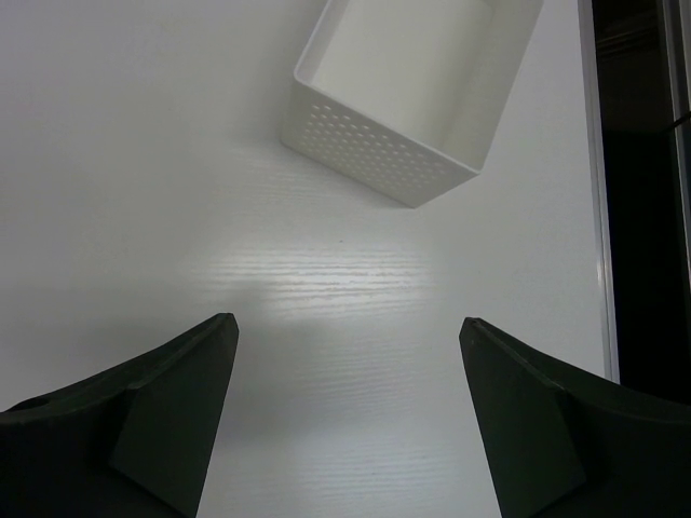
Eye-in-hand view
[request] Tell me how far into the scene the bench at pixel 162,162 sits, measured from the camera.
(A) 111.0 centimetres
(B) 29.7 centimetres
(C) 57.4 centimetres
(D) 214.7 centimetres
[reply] B
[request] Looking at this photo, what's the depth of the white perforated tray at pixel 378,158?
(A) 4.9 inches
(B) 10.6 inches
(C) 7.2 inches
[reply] B
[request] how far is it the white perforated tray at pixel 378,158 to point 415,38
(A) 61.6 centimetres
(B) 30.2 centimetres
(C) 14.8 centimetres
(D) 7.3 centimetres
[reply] C
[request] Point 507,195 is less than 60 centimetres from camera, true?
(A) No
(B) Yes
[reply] B
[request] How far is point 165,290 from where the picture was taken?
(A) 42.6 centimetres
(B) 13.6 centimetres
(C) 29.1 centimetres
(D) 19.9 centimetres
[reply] C
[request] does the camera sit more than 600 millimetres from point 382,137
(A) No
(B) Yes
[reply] A
